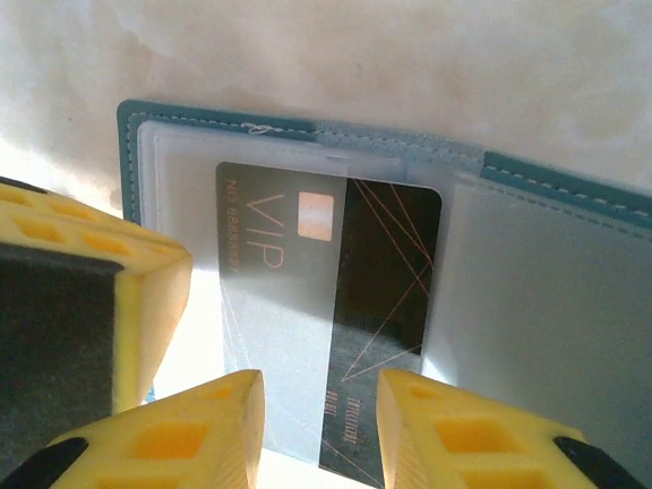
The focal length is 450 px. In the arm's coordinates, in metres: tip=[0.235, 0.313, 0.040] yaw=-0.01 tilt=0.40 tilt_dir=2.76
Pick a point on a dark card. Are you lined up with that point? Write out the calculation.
Dark card: at (386, 252)
Spot straight below the gripper: (349, 340)
Gap right in the picture ≈ 0.008 m
Gap up in the picture ≈ 0.024 m
Picture right, in the arm's axes = (cos(yaw), sin(yaw)) = (cos(-0.01), sin(-0.01)) = (1.000, -0.010)
Picture up, in the arm's axes = (-sin(yaw), cos(yaw)) = (0.010, 1.000)
Move = gap right × picture right + gap up × picture up = 0.008 × (1.000, -0.010) + 0.024 × (0.010, 1.000) = (0.008, 0.024) m
New position = tip + move = (0.235, 0.313) + (0.008, 0.024) = (0.243, 0.337) m
Length of the move = √(0.008² + 0.024²) = 0.025 m
Lined up (within 0.02 m)? 0.025 ≥ 0.02, so no
